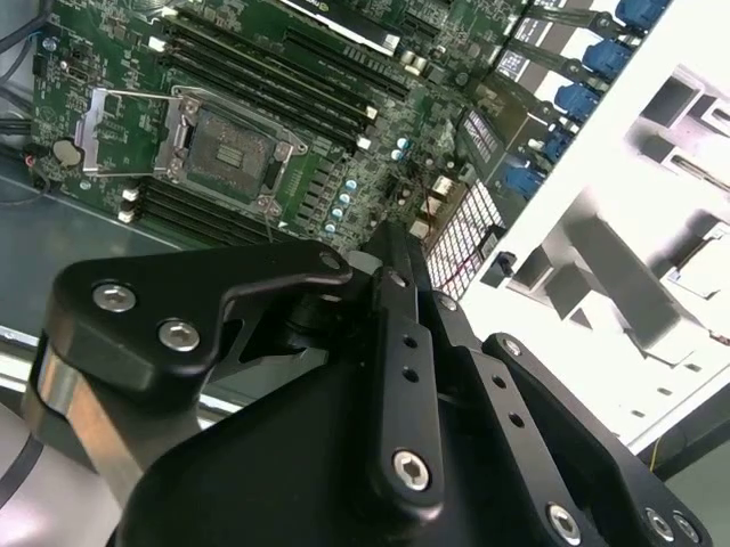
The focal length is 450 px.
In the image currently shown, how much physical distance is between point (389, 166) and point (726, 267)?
11.63 inches

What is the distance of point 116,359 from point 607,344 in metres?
0.479

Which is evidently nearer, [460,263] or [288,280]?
[288,280]

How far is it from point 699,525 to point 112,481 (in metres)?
0.099

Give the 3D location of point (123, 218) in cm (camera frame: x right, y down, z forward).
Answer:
(-18.8, -4.2, 35.2)

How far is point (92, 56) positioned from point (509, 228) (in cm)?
30.3

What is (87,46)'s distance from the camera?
0.999 ft

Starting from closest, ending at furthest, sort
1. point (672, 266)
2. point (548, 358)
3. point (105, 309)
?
point (105, 309), point (672, 266), point (548, 358)

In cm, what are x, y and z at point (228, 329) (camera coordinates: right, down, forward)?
(-2.8, 1.2, 9.3)

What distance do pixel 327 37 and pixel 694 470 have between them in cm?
224.3

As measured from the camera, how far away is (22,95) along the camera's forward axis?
0.337 m

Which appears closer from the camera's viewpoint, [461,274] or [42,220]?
[461,274]

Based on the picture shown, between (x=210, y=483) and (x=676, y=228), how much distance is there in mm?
429

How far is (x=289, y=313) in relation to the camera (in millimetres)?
105

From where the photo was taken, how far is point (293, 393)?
77 millimetres

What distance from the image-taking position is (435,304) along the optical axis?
0.120 m

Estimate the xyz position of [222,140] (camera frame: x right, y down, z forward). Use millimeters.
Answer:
(-104, -97, 334)

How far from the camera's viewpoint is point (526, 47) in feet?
0.843

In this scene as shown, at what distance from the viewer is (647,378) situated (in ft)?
1.550

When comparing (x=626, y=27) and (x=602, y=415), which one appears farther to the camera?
(x=602, y=415)

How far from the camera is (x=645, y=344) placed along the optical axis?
265mm

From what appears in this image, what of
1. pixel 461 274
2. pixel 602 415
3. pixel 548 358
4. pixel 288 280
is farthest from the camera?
pixel 602 415

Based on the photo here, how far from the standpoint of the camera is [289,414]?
0.234ft
